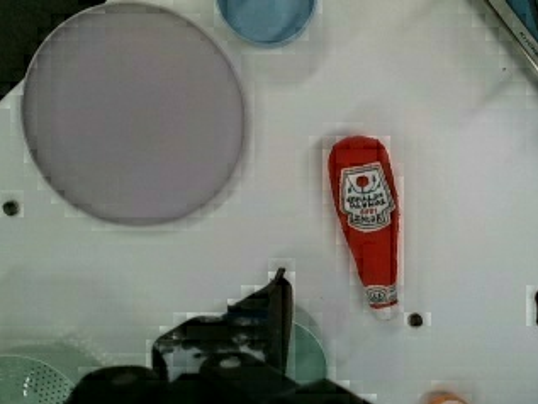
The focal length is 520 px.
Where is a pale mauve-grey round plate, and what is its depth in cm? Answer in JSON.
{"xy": [133, 102], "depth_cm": 53.7}
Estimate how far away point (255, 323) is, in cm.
12.3
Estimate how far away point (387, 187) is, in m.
0.558
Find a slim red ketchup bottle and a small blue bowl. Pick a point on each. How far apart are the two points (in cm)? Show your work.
Slim red ketchup bottle: pixel (360, 170), depth ≈ 55.4 cm
Small blue bowl: pixel (269, 21), depth ≈ 53.0 cm
Difference across the image ≈ 17.7 cm
Depth difference = 55.4 - 53.0 = 2.4 cm
Total distance = sqrt(difference across the image^2 + depth difference^2) = sqrt(17.7^2 + 2.4^2) = 17.9 cm
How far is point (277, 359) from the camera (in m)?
0.117
